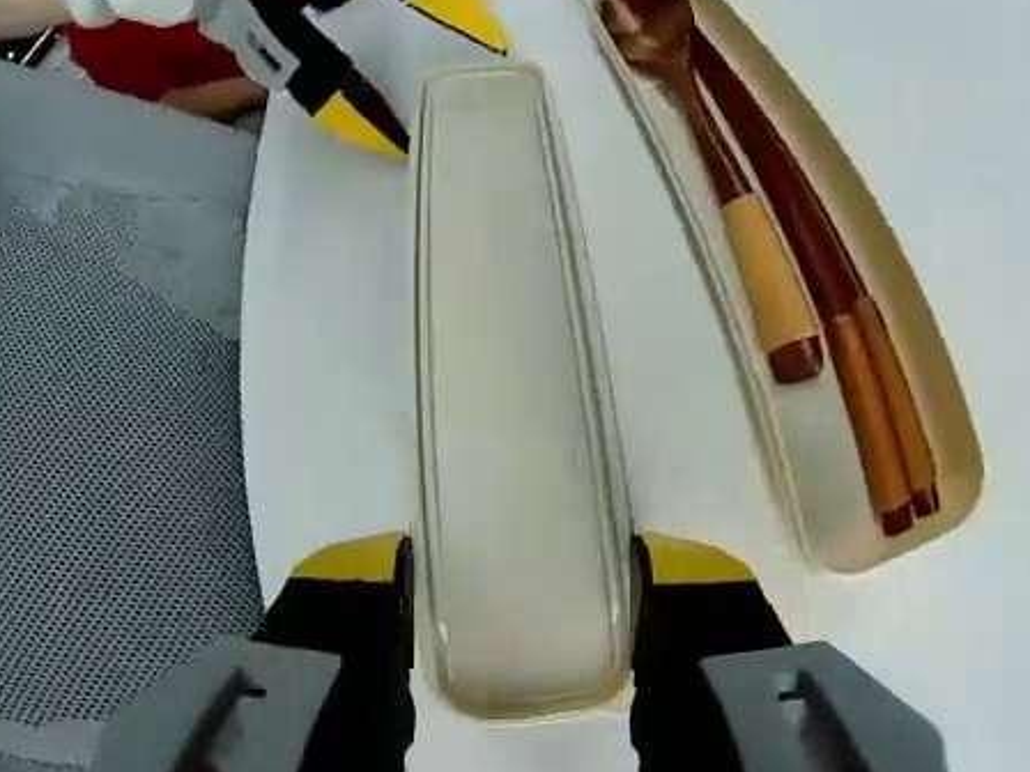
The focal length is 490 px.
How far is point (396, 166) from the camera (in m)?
0.223
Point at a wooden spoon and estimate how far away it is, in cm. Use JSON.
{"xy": [706, 132], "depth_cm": 14.2}
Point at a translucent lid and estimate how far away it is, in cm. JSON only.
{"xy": [511, 384], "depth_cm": 14.2}
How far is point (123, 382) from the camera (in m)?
0.194
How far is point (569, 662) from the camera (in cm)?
10.6
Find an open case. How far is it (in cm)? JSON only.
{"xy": [798, 453], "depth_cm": 11.1}
